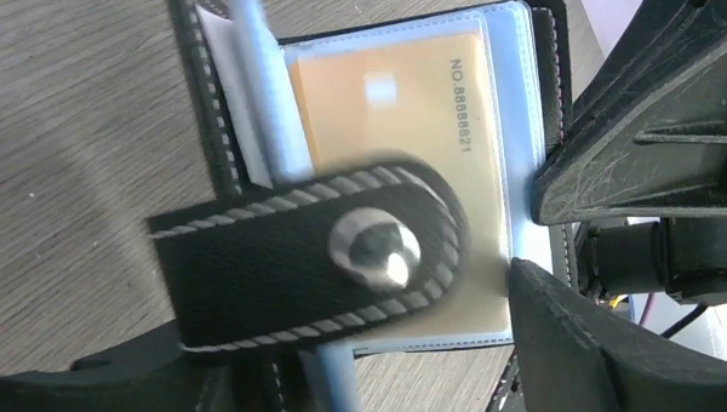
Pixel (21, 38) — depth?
The camera is separated from pixel (21, 38) by 19.6 cm.
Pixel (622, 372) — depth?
The camera is separated from pixel (622, 372) by 6.8 cm.
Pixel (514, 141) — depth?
The camera is separated from pixel (514, 141) by 13.1 cm.
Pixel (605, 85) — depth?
The camera is separated from pixel (605, 85) by 14.1 cm.
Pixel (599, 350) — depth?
The camera is separated from pixel (599, 350) by 7.7 cm.
